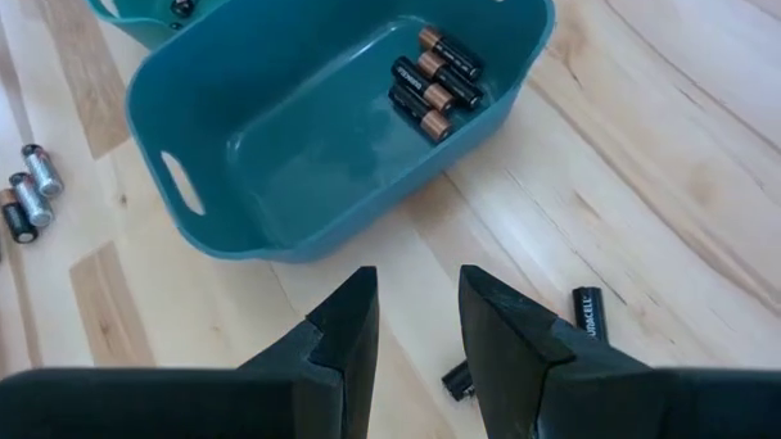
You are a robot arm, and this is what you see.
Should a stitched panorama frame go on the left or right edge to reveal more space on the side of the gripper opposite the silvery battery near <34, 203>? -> right
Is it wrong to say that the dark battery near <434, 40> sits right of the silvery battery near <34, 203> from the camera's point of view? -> no
